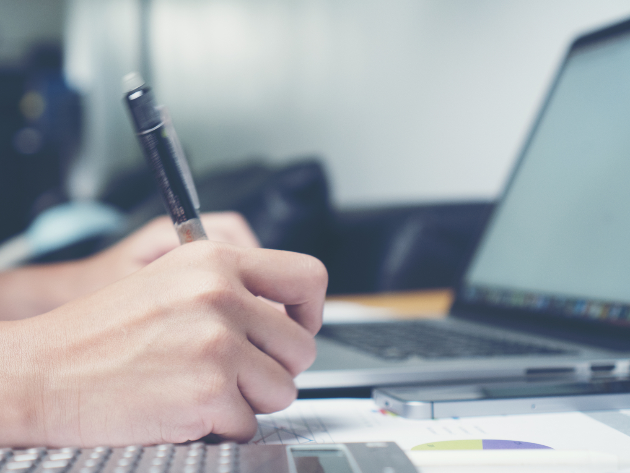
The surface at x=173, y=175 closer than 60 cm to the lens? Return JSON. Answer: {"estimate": true}
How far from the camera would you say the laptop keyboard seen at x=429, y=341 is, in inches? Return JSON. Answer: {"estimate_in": 15.6}
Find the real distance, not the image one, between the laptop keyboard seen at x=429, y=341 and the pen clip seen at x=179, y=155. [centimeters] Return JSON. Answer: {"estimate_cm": 17.4}
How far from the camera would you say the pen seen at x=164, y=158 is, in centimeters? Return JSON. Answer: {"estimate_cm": 28.1}
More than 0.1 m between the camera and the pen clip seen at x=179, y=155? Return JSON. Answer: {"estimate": true}
